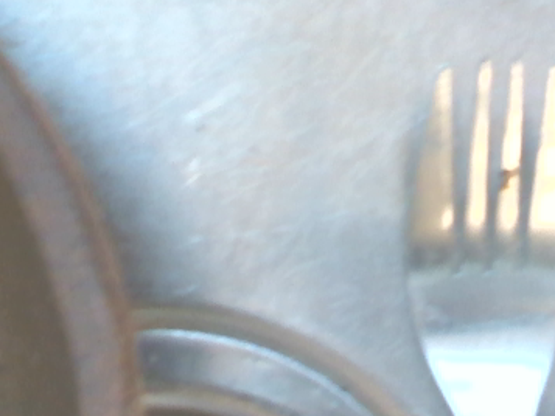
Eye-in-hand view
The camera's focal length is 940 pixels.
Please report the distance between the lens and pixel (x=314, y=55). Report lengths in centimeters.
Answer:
12.7 centimeters
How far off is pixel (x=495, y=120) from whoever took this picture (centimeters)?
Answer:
12.6 centimeters
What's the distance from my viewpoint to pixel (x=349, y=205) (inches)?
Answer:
5.0 inches
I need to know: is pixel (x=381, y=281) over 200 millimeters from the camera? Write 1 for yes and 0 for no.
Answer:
0
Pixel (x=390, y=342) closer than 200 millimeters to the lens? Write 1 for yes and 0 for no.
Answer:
1
